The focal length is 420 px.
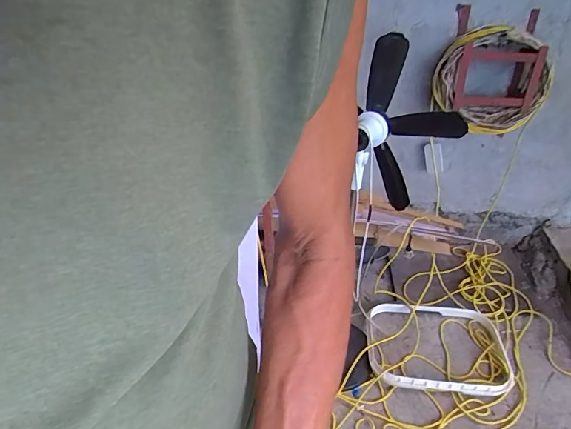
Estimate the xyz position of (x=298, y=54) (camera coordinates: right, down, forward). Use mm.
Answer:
(6, -75, 197)

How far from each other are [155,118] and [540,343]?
1654 millimetres

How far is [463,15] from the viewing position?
125.0cm

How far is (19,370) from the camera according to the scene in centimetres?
18.7

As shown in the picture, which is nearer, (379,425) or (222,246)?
(222,246)

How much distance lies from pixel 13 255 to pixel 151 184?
60mm

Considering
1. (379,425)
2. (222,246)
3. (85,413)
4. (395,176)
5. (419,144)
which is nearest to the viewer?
(85,413)

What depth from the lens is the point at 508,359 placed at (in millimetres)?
1354

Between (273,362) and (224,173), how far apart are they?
0.171m

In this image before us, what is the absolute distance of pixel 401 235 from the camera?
1308 millimetres

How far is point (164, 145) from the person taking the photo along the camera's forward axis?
7.29 inches

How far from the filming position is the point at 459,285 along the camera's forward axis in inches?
61.97

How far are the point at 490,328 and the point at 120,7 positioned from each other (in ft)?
5.156

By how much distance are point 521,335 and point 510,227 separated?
0.430 meters

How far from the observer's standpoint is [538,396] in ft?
4.213

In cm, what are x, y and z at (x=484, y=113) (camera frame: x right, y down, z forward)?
(64.0, -32.3, 134.0)

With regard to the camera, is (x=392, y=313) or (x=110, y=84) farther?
(x=392, y=313)

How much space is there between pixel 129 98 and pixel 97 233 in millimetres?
57

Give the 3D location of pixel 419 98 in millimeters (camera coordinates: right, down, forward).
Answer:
(444, -382, 1384)

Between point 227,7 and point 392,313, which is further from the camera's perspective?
point 392,313

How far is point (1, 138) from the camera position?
0.145 m

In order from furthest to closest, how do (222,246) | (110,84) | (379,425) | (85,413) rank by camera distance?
(379,425), (222,246), (85,413), (110,84)

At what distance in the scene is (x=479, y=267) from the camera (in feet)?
5.384
